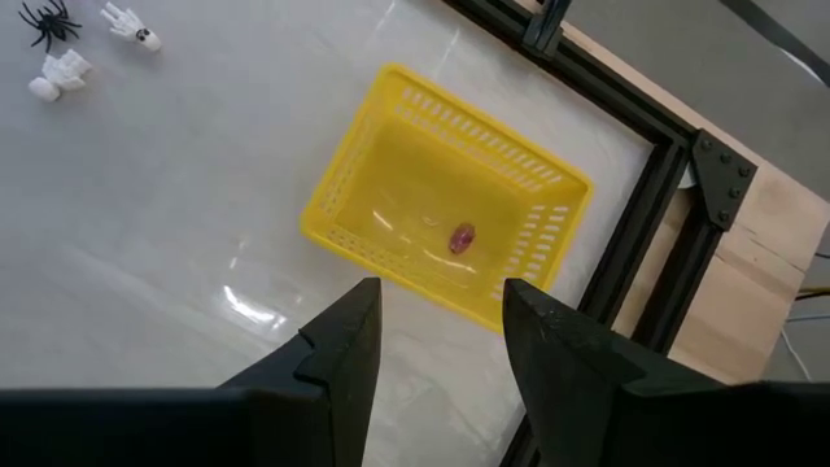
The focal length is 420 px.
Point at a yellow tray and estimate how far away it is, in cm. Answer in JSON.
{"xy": [441, 208], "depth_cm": 30.5}
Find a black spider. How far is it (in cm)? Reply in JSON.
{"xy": [52, 26], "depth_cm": 26.0}
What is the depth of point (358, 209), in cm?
29.3
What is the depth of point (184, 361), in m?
0.28
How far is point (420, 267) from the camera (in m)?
0.30
